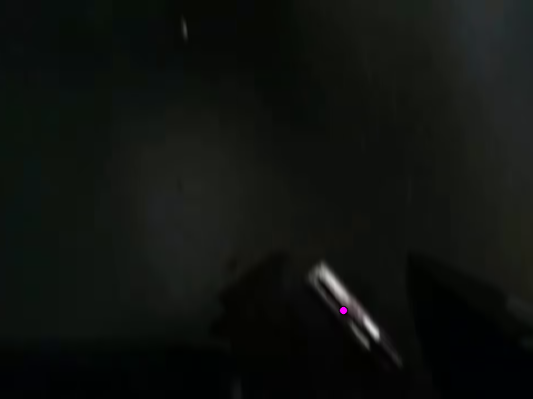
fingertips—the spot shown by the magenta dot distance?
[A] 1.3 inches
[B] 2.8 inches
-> A
